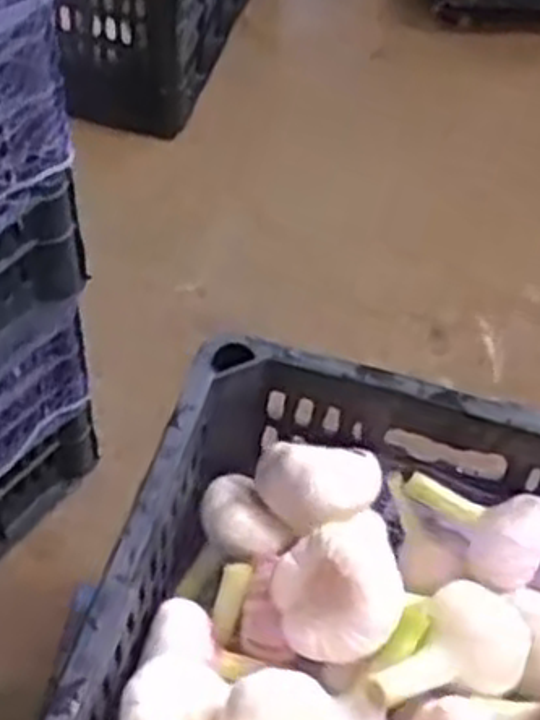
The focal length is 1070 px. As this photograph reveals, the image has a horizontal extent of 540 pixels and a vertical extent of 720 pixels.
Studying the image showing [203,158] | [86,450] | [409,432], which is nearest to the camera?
[409,432]

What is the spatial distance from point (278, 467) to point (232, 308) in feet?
1.67

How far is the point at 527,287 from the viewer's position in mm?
1172

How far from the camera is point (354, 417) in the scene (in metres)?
0.64

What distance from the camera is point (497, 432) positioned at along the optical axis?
616 mm

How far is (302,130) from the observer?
125.9 cm

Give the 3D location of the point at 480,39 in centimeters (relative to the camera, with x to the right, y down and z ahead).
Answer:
(26.8, -40.9, 144.0)

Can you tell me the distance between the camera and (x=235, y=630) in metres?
0.60

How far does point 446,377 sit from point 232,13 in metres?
0.57

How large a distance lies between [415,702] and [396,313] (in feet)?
2.02

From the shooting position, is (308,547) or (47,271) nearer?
(308,547)

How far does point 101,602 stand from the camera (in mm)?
516

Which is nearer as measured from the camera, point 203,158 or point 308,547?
point 308,547

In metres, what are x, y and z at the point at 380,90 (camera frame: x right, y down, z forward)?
(0.128, -0.317, 1.310)

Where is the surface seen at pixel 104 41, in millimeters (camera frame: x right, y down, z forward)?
(-184, -349, 1193)

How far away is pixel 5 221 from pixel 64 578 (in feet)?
1.33

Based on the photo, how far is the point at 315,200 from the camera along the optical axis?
3.922 ft

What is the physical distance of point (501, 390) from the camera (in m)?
1.13

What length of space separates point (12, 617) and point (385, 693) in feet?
1.54

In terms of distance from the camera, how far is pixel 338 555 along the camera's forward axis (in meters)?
0.56

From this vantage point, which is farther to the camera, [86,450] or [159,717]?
[86,450]

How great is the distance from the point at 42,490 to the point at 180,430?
0.36 meters

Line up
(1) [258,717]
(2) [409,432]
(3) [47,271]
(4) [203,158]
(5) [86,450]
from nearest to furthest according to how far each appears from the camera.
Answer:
(1) [258,717]
(2) [409,432]
(3) [47,271]
(5) [86,450]
(4) [203,158]
